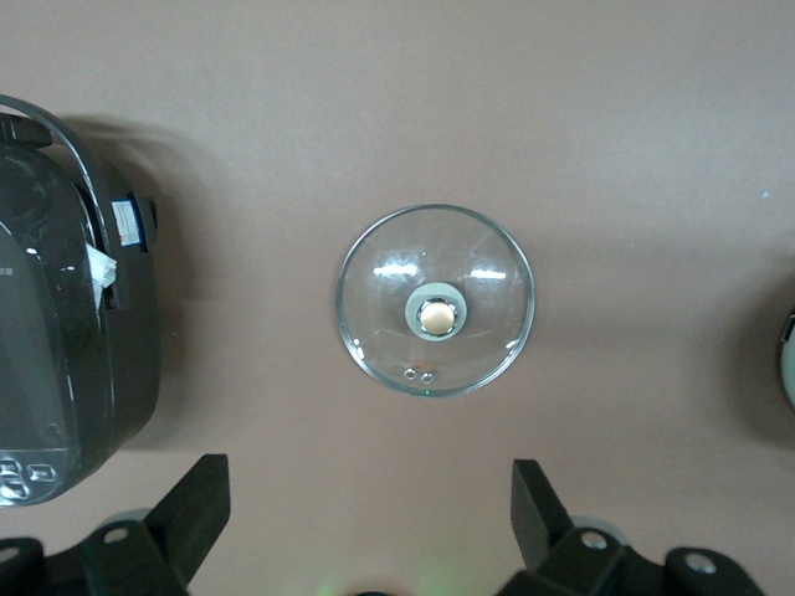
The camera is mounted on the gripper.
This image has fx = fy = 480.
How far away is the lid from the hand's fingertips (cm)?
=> 37.5 cm
